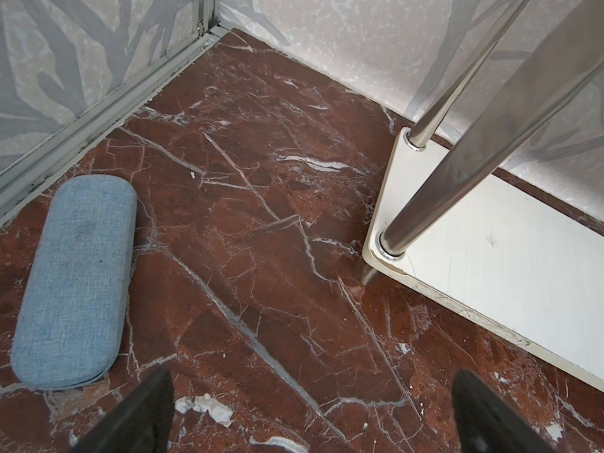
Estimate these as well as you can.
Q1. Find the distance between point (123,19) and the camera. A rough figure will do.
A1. The camera is 40cm from point (123,19).

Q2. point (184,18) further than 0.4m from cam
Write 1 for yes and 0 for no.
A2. 1

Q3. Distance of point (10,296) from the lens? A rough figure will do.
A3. Looks like 26cm.

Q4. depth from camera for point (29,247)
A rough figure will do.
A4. 27cm, roughly.

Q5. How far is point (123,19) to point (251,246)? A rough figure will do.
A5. My estimate is 33cm.

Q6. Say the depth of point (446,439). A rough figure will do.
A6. Roughly 29cm.

